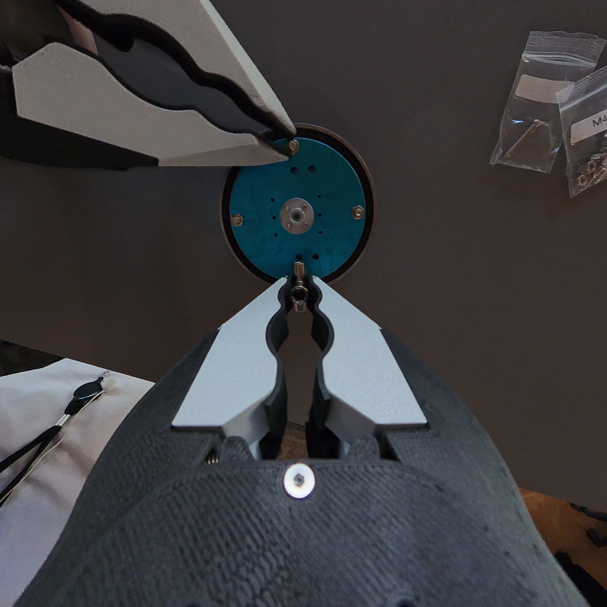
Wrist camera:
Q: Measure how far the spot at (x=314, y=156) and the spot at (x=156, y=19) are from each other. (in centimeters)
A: 7.8 centimeters.
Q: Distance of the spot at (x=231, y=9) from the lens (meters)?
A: 0.141 meters.
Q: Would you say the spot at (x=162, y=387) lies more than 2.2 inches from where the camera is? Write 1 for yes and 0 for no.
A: 1
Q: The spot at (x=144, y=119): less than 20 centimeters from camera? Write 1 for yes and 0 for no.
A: 1
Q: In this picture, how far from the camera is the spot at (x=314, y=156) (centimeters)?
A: 13.9 centimeters.
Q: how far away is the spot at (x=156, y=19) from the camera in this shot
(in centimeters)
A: 8.8 centimeters.
